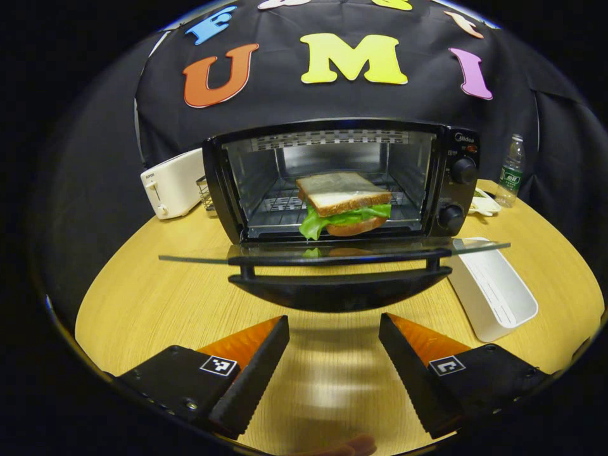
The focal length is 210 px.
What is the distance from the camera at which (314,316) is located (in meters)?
0.190

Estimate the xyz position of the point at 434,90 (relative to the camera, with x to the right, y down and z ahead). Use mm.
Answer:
(390, -518, 403)

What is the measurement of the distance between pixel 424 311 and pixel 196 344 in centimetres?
25.6

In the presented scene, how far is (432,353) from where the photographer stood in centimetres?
6.8

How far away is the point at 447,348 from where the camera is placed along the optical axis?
6.9 centimetres

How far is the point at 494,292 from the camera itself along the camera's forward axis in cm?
11.6

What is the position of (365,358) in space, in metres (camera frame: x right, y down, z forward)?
(0.049, 0.132, 0.138)

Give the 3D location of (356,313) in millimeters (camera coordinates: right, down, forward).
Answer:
(51, 100, 185)

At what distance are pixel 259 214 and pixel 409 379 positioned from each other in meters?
0.302

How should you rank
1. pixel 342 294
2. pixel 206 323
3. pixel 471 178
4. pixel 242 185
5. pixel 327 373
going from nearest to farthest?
pixel 342 294 < pixel 327 373 < pixel 471 178 < pixel 206 323 < pixel 242 185

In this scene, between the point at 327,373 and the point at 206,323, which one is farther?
the point at 206,323

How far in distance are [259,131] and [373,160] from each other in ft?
0.947

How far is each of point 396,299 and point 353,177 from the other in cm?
22.2

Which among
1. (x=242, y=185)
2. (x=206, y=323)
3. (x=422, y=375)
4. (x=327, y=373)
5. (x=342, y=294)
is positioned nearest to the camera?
(x=422, y=375)

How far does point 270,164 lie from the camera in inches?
14.71

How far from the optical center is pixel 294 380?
130mm

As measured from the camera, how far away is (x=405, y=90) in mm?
433

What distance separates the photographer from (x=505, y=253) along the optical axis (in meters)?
0.202

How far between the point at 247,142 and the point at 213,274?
0.678ft

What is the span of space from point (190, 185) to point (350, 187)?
0.444 m

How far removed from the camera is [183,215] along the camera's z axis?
464mm

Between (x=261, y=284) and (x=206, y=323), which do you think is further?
(x=206, y=323)

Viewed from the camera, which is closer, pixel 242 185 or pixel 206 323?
pixel 206 323
